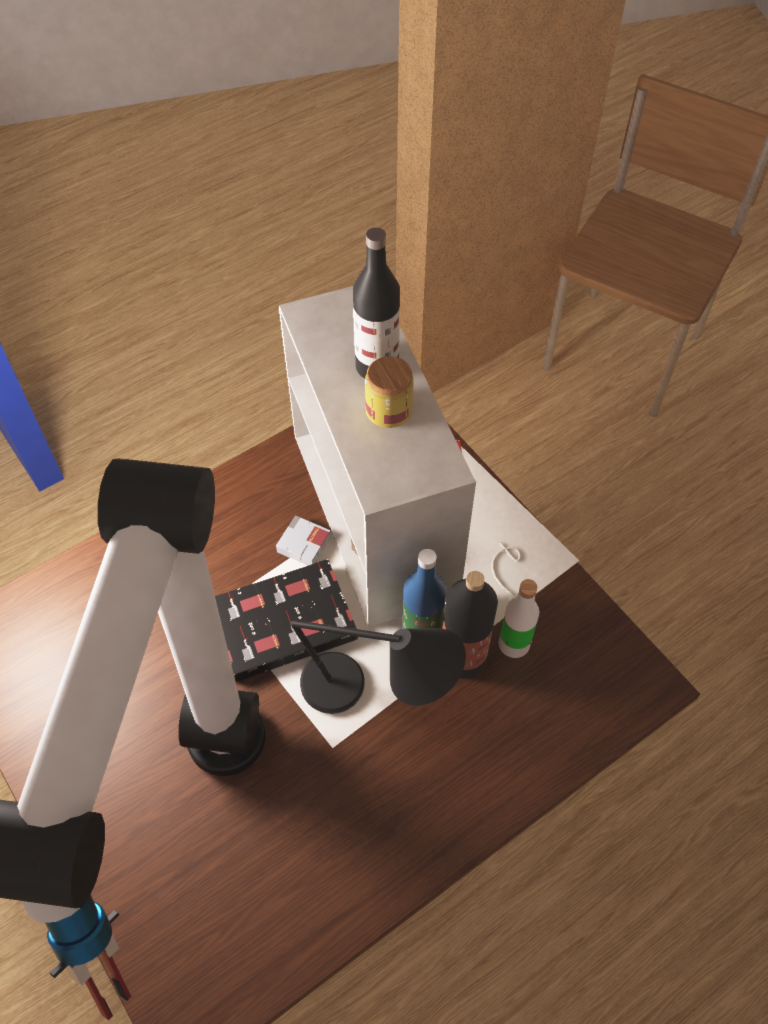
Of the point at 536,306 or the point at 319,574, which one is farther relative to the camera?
the point at 536,306

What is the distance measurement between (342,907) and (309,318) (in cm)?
102.2

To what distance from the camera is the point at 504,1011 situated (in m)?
2.378

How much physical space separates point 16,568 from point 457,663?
5.878 feet

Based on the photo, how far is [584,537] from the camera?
3058 mm

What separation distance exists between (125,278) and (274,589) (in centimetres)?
203.5

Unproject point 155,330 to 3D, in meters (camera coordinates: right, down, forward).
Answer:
(-0.779, -0.619, 3.495)

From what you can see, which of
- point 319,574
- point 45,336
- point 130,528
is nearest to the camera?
point 130,528

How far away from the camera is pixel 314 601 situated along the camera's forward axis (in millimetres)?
1969

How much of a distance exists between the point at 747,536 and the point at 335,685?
1.673 metres

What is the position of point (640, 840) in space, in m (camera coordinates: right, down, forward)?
(0.647, 0.829, 2.586)

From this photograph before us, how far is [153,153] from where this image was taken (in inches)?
156.72

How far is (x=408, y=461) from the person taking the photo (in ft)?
5.542

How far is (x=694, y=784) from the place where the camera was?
266.2 cm

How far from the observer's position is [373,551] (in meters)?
1.739

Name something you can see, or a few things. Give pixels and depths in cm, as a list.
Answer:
- box (303, 541): 204.9 cm

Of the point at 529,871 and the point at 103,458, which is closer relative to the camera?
the point at 529,871

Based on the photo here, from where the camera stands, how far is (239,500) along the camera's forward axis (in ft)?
7.002
